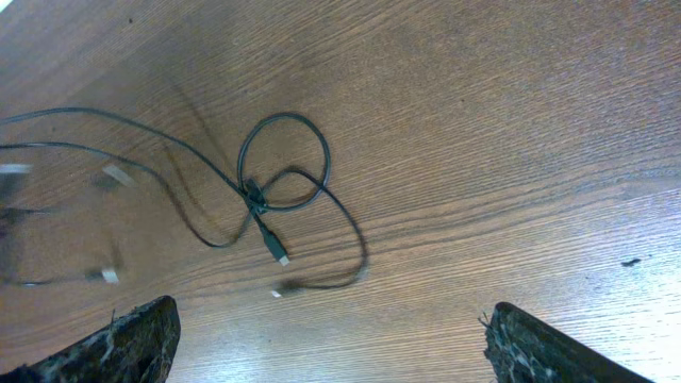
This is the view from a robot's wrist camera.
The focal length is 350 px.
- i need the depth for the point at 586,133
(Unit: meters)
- Depth: 0.225m.
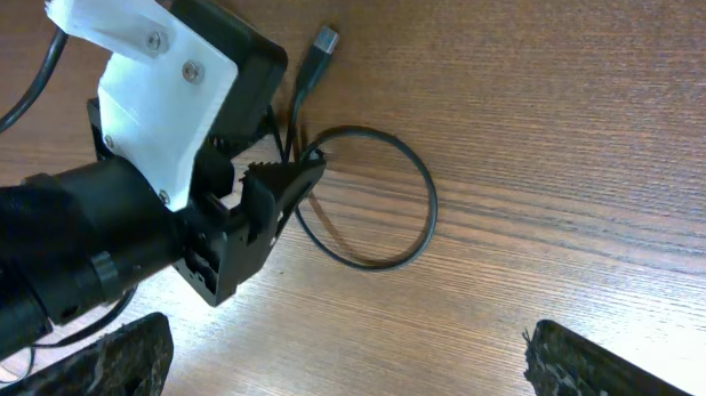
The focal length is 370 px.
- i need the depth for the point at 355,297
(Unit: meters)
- Depth: 0.269m.
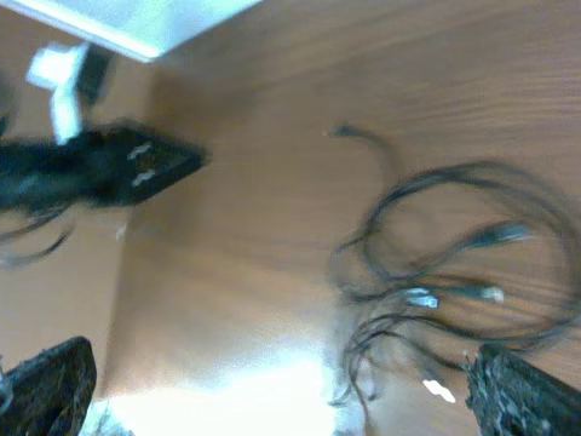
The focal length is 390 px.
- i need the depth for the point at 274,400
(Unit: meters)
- Depth: 0.497m.
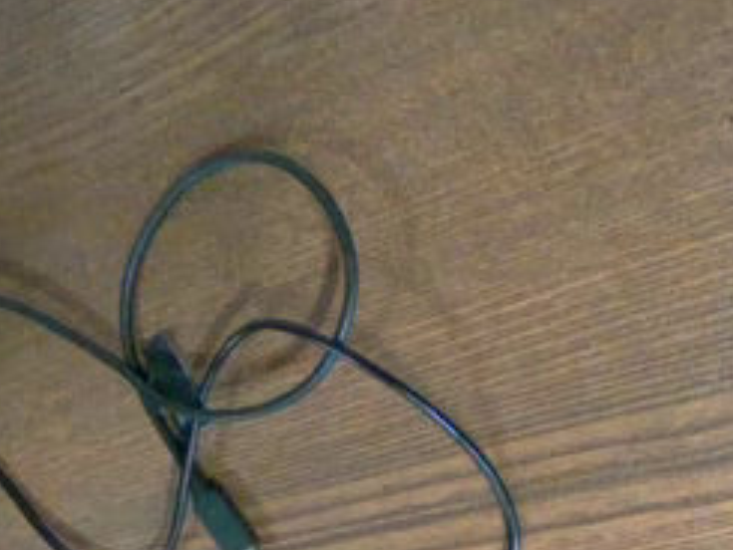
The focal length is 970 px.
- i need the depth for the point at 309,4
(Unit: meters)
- Depth: 0.311m.
